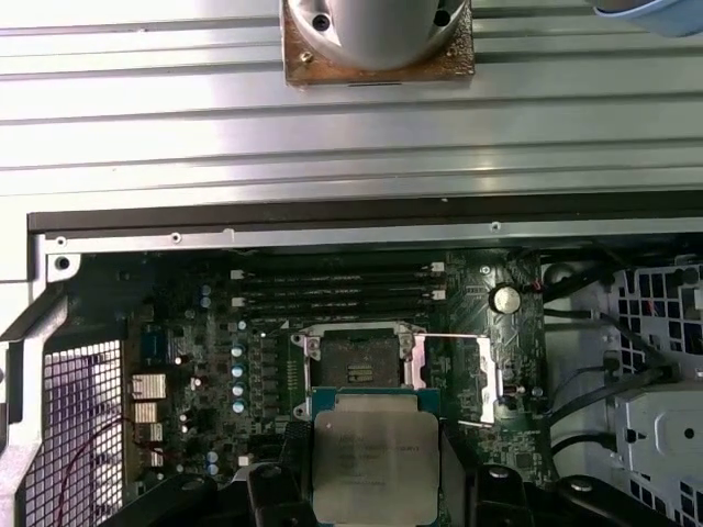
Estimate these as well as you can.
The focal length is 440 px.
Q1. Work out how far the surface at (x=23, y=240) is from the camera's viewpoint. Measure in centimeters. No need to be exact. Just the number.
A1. 18

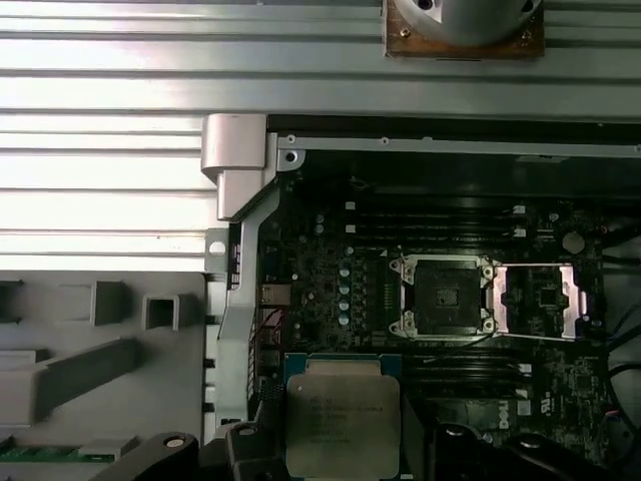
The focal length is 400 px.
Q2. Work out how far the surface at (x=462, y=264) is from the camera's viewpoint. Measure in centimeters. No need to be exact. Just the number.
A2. 35

